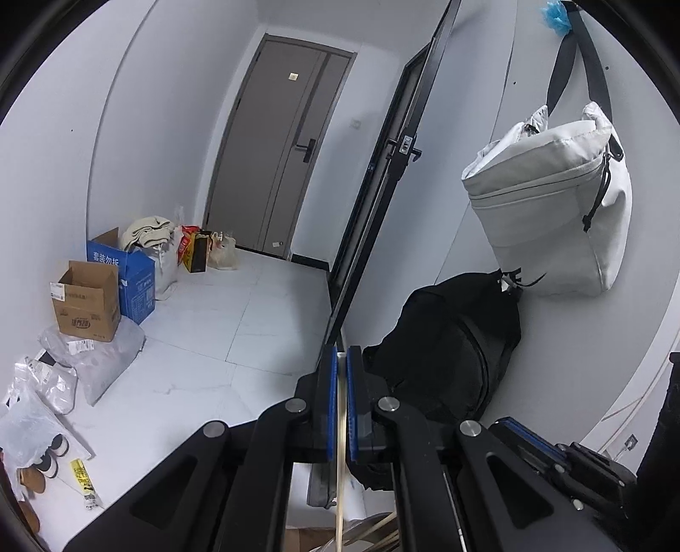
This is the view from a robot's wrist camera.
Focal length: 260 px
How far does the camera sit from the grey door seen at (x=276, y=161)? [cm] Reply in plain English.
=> By my estimate, the grey door seen at (x=276, y=161) is 199cm from the camera.
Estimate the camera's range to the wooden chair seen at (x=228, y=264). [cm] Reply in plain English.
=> I can't tell, because I don't see any wooden chair.
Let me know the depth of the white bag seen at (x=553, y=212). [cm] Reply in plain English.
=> The estimated depth of the white bag seen at (x=553, y=212) from the camera is 18cm.
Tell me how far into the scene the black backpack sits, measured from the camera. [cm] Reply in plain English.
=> Relative to the camera, the black backpack sits at a depth of 34cm.
